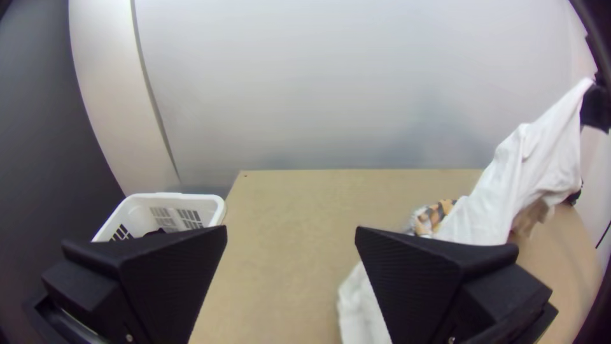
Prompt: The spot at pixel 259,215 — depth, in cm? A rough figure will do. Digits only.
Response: 47

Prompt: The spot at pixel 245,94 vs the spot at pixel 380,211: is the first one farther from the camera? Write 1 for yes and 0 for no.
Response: 1

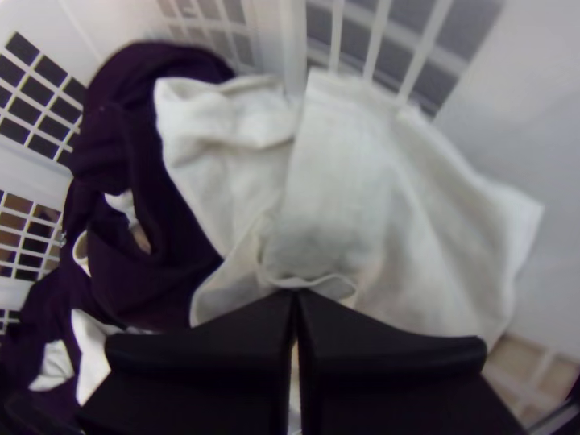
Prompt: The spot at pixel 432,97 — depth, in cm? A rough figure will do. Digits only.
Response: 10

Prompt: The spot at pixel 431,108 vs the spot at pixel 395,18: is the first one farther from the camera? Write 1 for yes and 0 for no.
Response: 1

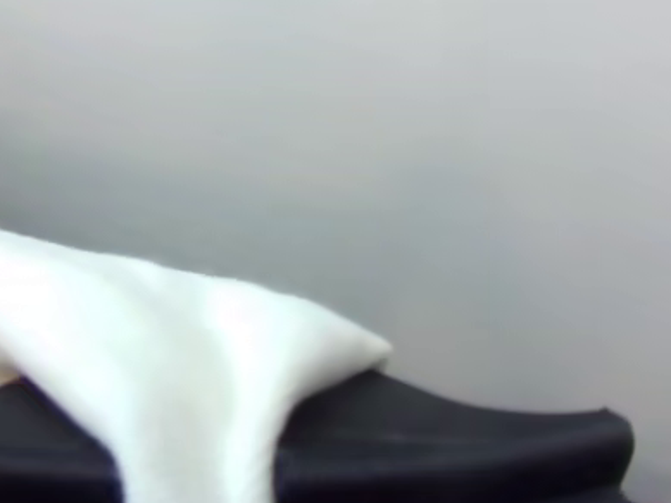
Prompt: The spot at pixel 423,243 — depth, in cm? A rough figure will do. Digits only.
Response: 62

